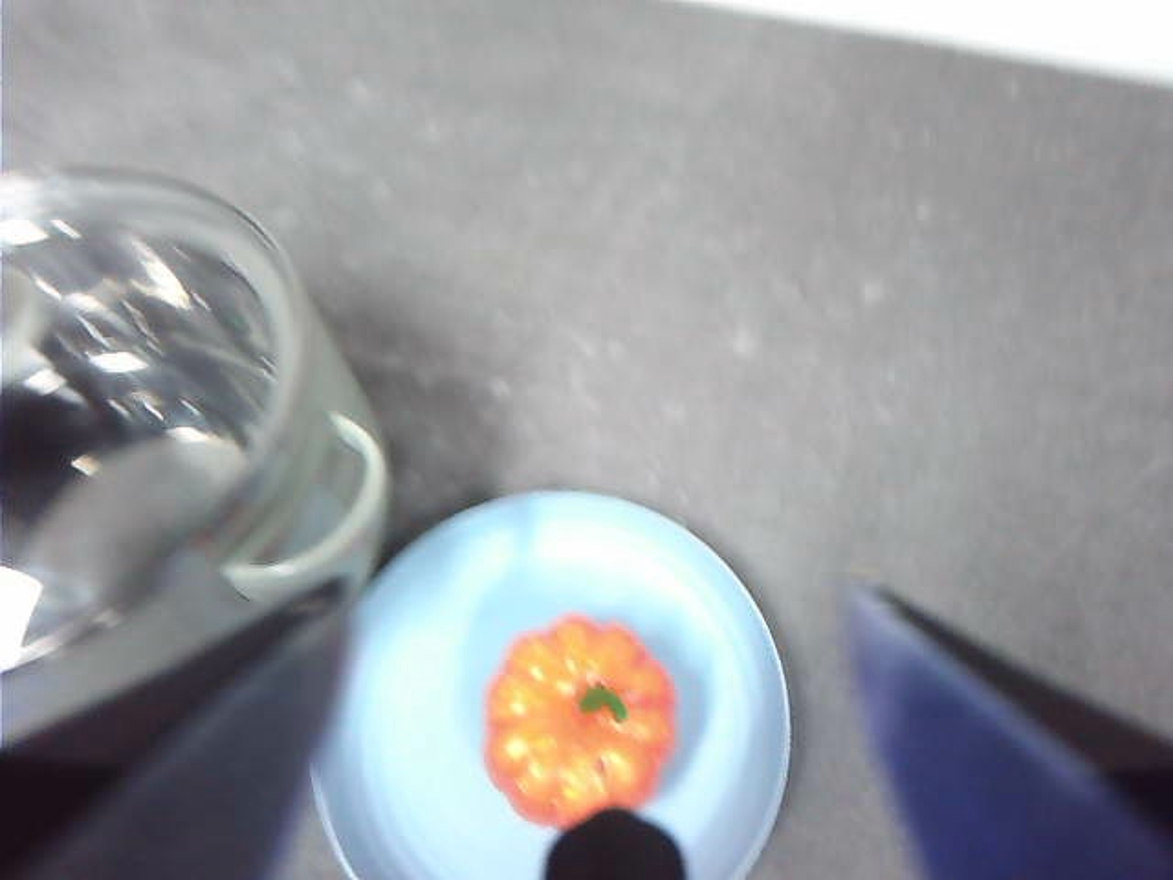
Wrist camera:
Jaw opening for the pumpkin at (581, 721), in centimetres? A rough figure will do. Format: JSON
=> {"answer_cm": 7}
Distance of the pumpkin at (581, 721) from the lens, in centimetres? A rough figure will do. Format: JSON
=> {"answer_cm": 31}
